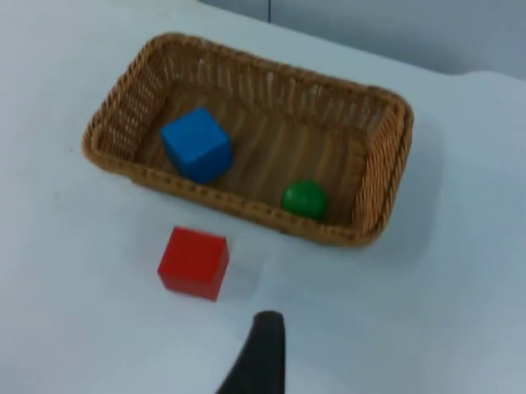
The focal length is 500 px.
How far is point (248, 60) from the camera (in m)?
0.533
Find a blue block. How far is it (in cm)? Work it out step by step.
Position in the image: (198, 148)
Opposite edges: (181, 118), (215, 176)
Apparent size = √((215 - 181)² + (176 - 118)²) = 67 px
Physical size ≈ 6.8 cm
Distance from the camera = focal length · physical size / apparent size = 500 · 6.8 / 67 = 50.7 cm
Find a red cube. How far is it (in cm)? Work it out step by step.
Position in the image: (192, 267)
Opposite edges: (186, 292), (201, 232)
Apparent size = √((201 - 186)² + (292 - 232)²) = 62 px
Physical size ≈ 5.8 cm
Distance from the camera = focal length · physical size / apparent size = 500 · 5.8 / 62 = 46.8 cm
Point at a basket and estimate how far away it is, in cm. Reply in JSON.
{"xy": [297, 123], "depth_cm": 56.0}
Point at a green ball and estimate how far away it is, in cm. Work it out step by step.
Position in the image: (304, 199)
Opposite edges: (283, 193), (326, 203)
Apparent size = √((326 - 283)² + (203 - 193)²) = 44 px
Physical size ≈ 4.2 cm
Distance from the camera = focal length · physical size / apparent size = 500 · 4.2 / 44 = 47.7 cm
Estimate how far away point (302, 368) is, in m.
0.442
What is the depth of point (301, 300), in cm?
47.2
